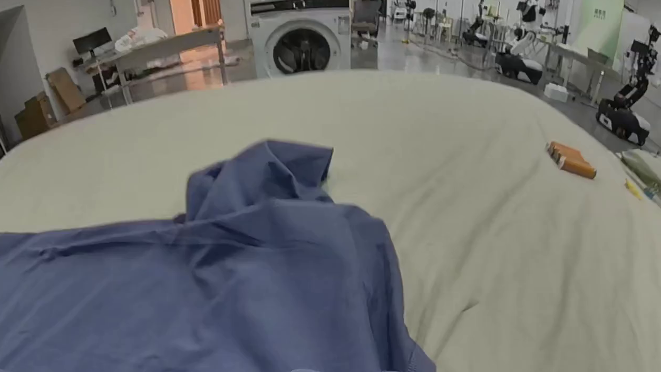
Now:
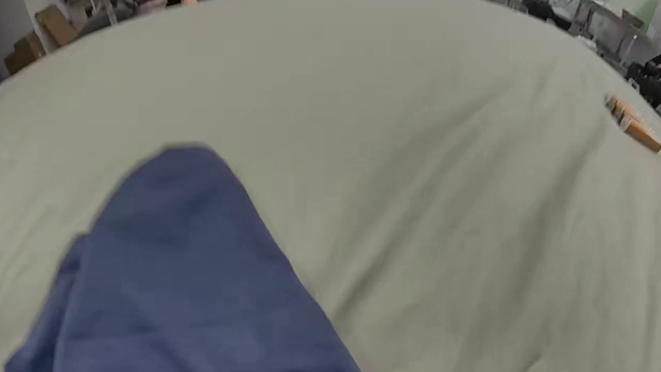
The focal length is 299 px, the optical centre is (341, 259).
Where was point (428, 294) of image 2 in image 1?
[406, 273]
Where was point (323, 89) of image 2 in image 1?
[335, 168]
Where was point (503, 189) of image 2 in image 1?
[450, 219]
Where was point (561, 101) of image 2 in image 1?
[502, 155]
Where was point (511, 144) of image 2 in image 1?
[457, 192]
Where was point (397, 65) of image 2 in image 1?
[382, 147]
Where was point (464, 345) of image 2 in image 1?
[429, 296]
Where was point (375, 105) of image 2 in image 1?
[369, 177]
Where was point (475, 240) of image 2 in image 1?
[432, 247]
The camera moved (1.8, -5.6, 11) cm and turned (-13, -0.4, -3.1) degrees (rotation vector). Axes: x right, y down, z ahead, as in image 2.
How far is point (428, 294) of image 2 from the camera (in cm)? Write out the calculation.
Match in image 1: (406, 273)
Lens distortion: small
With the camera's turn undone = (406, 273) rotated by (13, 0.4, 3.1) degrees = (410, 208)
Shift in y = 208 - 294 = -86 px
Pixels from centre = 208 - 259 = -51 px
Depth = (focal length × move down - pixels from centre × move ahead) / shift = (299 × (-5.6) - (-51) × 11) / (-86) = (-1674.4 - (-561)) / (-86) = -1113.4 / (-86) = 12.9 cm
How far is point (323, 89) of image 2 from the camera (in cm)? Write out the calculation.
Match in image 1: (335, 168)
Lens distortion: too large to triangulate
Depth ≈ 20.9 cm
